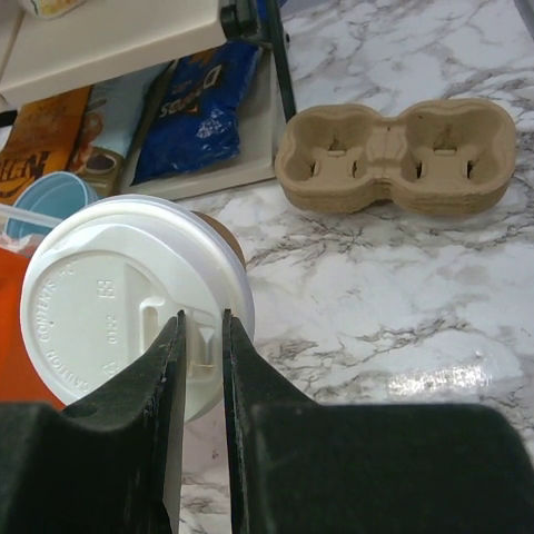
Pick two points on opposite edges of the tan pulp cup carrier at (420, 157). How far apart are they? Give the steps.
Physical size ≈ 21.5 cm
Edges: (276, 157), (515, 157)
Size in pixels = 515 - 276 = 239 px
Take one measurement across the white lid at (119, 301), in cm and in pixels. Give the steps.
Physical size ≈ 8.4 cm
Edges: (22, 289), (253, 319)
Size in pixels = sqrt((253 - 22)^2 + (319 - 289)^2) = 233 px
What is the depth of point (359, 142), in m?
0.470
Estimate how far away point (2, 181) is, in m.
0.629
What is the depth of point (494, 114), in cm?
39.7
